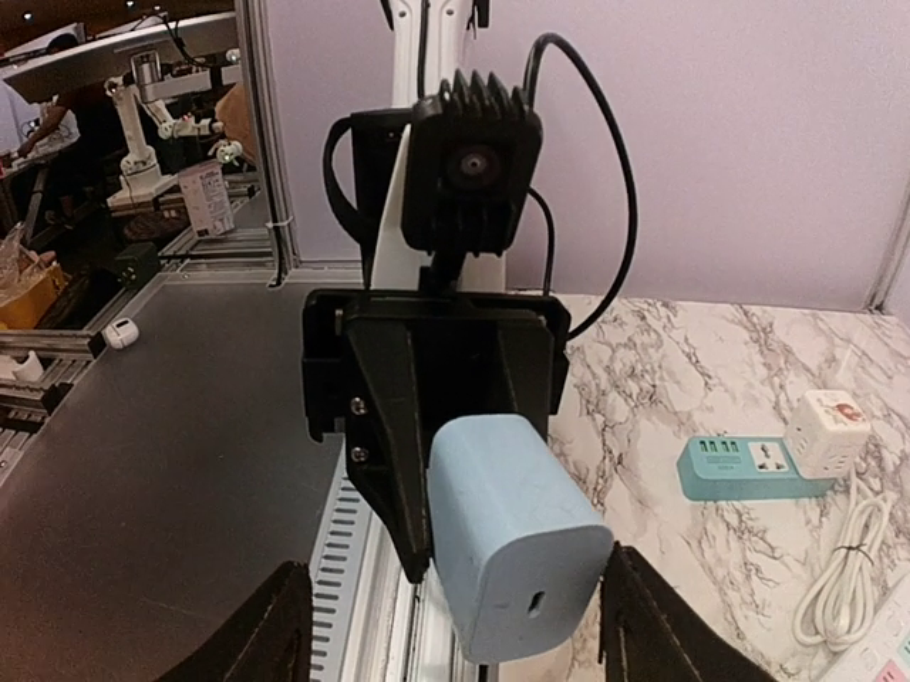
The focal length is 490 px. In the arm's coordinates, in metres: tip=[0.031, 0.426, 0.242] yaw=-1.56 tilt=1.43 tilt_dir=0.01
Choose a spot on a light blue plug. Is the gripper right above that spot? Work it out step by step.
Light blue plug: pixel (522, 546)
Spot straight below the gripper: (448, 585)
Gap right in the picture ~ 0.013 m
Gap up in the picture ~ -0.003 m
Picture right, in the arm's axes = (cos(yaw), sin(yaw)) = (cos(-1.56), sin(-1.56)) = (0.011, -1.000)
Picture up, in the arm's axes = (-sin(yaw), cos(yaw)) = (1.000, 0.011)
Move = gap right * picture right + gap up * picture up = 0.013 * (0.011, -1.000) + (-0.003) * (1.000, 0.011) = (-0.003, -0.013) m
Goal = tip + move = (0.031, 0.426) + (-0.003, -0.013) = (0.028, 0.413) m
Length of the move = sqrt((-0.003)**2 + (-0.013)**2) = 0.013 m
Lined up (within 0.02 m)? 0.013 < 0.02, so yes
